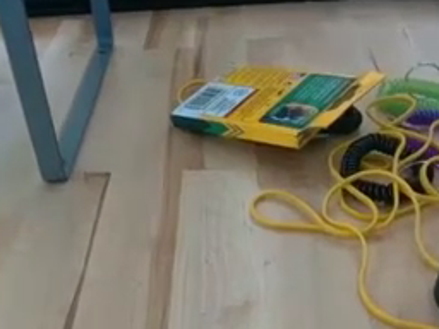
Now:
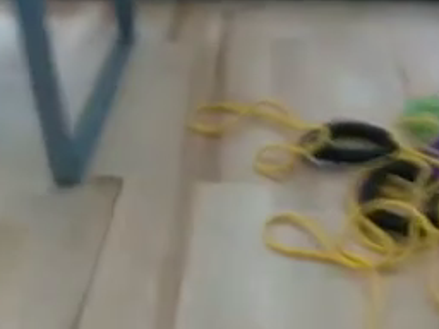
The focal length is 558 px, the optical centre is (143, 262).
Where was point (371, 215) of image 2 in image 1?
[354, 187]
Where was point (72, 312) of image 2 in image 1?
[70, 298]
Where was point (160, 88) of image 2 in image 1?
[141, 90]
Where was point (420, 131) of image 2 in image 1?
[395, 109]
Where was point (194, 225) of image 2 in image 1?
[183, 209]
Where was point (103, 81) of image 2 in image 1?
[86, 88]
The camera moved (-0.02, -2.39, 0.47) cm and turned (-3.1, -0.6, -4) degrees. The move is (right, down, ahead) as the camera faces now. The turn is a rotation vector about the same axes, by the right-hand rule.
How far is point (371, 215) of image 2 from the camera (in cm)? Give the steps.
Same point in image 1: (354, 187)
Lens distortion: small
With the camera's turn undone = (354, 187) rotated by (3.1, 0.6, 4) degrees = (368, 171)
Shift in y = 171 - 215 = -44 px
Pixels from centre = 171 - 262 = -91 px
Depth = (focal length × move down - pixels from centre × move ahead) / shift = (558 × (-2.39) - (-91) × 0.47) / (-44) = (-1333.62 - (-42.77)) / (-44) = -1290.85 / (-44) = 29.3 cm
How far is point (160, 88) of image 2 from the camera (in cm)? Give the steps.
Same point in image 1: (141, 90)
Lens distortion: small
With the camera's turn undone = (141, 90) rotated by (3.1, 0.6, 4) degrees = (160, 57)
Shift in y = 57 - 88 = -31 px
Pixels from centre = 57 - 262 = -205 px
Depth = (focal length × move down - pixels from centre × move ahead) / shift = (558 × (-2.39) - (-205) × 0.47) / (-31) = (-1333.62 - (-96.35)) / (-31) = -1237.27 / (-31) = 39.9 cm
